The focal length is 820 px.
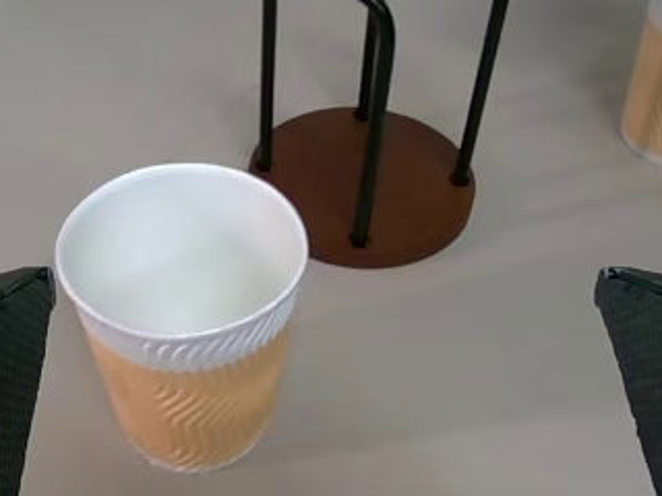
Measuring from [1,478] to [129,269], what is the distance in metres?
0.18

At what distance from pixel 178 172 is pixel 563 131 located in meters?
0.23

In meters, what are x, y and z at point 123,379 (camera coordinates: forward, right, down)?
(0.230, -0.060, 0.038)

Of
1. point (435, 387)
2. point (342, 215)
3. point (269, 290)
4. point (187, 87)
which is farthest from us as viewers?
point (187, 87)

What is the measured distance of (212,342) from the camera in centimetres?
21.9

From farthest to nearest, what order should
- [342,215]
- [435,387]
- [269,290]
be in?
1. [342,215]
2. [435,387]
3. [269,290]

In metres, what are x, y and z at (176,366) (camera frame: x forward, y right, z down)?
(0.222, -0.042, 0.033)

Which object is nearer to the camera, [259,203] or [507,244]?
[259,203]

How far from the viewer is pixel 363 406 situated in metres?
0.30

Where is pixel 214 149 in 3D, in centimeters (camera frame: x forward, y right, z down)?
(40.3, -5.8, -4.9)

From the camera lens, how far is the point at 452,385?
313 mm

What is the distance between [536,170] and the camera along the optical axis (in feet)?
1.32

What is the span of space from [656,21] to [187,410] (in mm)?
272

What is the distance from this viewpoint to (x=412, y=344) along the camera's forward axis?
326 millimetres

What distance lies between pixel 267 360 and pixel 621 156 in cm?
24.3

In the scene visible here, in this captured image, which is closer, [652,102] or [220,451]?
[220,451]

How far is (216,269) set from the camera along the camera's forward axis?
0.881ft

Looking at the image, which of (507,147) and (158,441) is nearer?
(158,441)

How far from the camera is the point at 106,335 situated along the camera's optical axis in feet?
0.70

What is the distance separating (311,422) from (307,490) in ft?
0.09

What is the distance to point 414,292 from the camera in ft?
1.13

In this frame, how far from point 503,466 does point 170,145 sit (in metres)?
0.22

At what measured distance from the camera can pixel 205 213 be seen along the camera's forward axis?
0.27m
